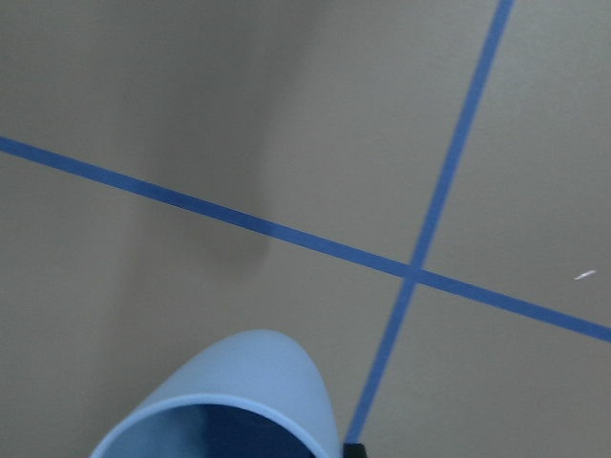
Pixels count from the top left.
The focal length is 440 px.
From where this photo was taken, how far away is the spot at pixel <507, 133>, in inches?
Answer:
12.3
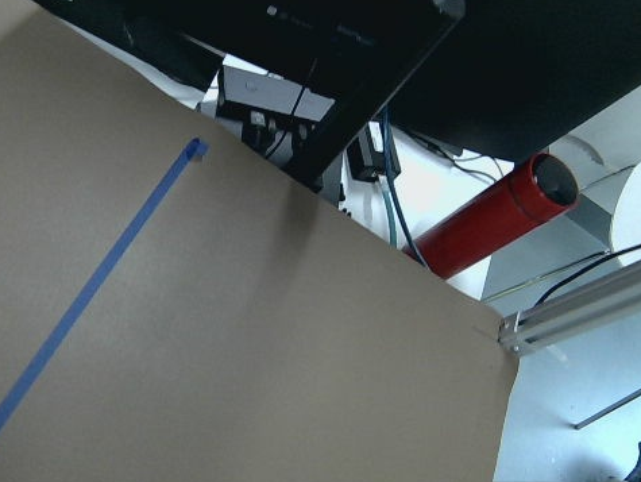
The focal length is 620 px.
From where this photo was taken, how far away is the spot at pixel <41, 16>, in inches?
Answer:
22.1
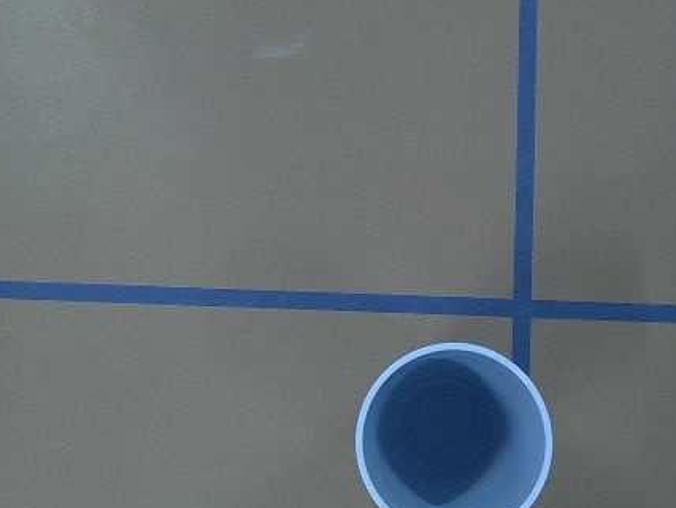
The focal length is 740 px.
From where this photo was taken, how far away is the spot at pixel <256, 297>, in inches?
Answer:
16.2
